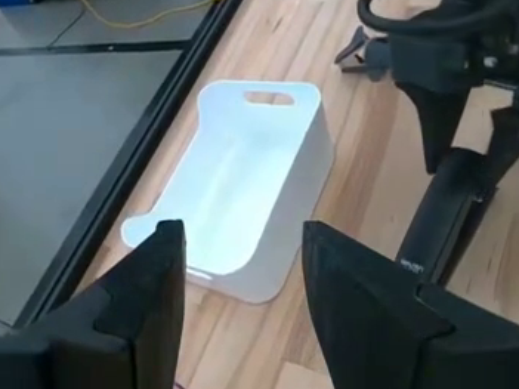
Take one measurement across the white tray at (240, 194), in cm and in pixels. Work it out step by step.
True size ≈ 20.3 cm
Edges: (190, 278), (288, 83)
Apparent size = sqrt((288 - 190)^2 + (278 - 83)^2) = 218 px
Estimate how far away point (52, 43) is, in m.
3.156
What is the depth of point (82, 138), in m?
2.359
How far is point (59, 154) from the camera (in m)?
2.354
